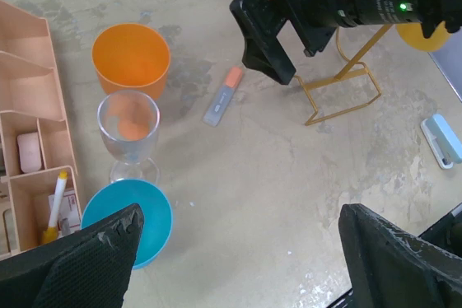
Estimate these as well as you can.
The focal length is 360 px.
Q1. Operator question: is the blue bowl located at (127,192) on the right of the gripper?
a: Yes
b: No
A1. b: No

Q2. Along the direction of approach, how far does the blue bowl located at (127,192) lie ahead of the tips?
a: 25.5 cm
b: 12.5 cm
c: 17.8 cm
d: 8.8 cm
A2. b: 12.5 cm

